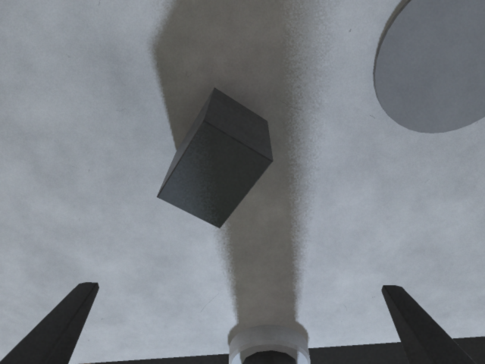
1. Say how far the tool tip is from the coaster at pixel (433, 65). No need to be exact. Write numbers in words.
Eighteen centimetres.
